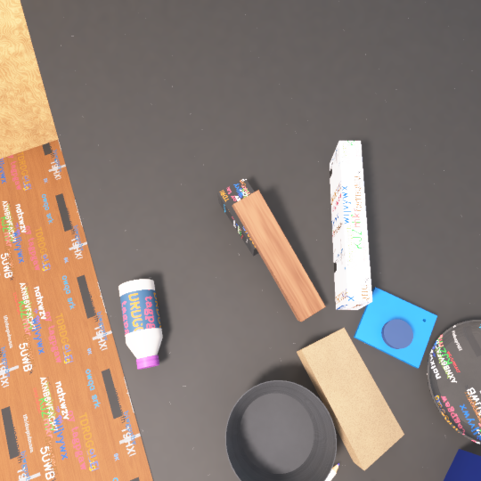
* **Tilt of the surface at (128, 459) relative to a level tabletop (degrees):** 0
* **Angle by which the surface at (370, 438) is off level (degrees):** 33
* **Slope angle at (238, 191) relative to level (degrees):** 0
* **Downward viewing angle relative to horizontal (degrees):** 72
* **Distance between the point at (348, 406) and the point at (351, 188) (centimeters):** 29
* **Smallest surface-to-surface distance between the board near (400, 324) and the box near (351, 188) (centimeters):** 1
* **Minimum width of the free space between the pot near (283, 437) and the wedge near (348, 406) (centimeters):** 1
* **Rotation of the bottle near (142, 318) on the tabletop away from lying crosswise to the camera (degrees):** 77
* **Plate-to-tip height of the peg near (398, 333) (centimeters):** 1
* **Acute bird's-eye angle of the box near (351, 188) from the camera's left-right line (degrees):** 89
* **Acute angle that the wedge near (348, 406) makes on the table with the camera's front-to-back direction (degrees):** 26
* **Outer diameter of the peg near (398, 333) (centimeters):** 4
